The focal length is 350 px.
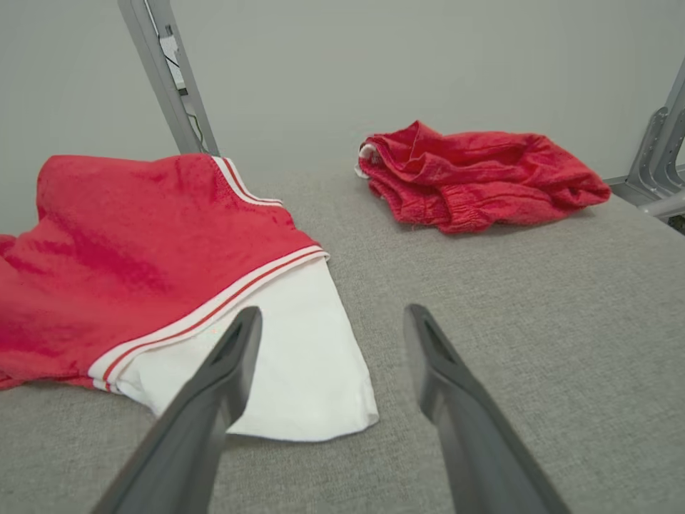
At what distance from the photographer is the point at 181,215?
0.26 metres

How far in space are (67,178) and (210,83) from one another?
406mm

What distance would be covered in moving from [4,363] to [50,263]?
10.0 cm

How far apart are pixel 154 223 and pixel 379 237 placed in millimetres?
163

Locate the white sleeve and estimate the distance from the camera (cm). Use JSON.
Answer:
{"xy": [293, 356], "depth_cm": 17.7}

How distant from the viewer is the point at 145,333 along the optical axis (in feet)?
0.61

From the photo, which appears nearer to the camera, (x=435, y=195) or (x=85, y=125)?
(x=435, y=195)

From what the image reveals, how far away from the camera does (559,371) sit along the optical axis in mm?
171

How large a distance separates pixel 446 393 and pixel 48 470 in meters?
0.18

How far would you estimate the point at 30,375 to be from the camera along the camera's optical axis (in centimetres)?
16.8

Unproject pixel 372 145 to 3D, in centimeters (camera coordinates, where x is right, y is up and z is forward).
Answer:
(2.4, 9.3, 30.5)

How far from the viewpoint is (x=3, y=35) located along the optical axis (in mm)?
489

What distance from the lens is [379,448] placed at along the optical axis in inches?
5.76

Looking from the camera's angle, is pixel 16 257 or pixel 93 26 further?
pixel 93 26

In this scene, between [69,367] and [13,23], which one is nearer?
[69,367]

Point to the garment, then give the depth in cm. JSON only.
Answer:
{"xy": [120, 265], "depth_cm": 23.1}

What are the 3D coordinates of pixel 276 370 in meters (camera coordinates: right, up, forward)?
(-0.033, -0.057, 0.172)

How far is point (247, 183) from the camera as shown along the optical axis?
1.259 ft

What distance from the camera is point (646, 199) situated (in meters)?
0.88
